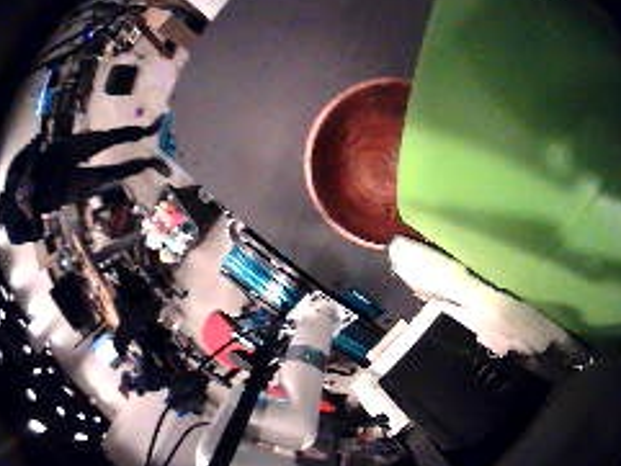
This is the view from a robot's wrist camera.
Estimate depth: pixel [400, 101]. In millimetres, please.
The z-distance from the camera to pixel [400, 101] is 179 mm.
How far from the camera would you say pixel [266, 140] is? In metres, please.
Pixel [266, 140] sits 0.302 m from the camera.
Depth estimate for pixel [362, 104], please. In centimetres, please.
In this image, the depth of pixel [362, 104] is roughly 18.5 cm.
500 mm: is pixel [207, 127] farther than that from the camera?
no
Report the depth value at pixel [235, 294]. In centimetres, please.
The estimated depth of pixel [235, 294] from the camera is 206.7 cm.
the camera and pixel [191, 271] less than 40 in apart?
no
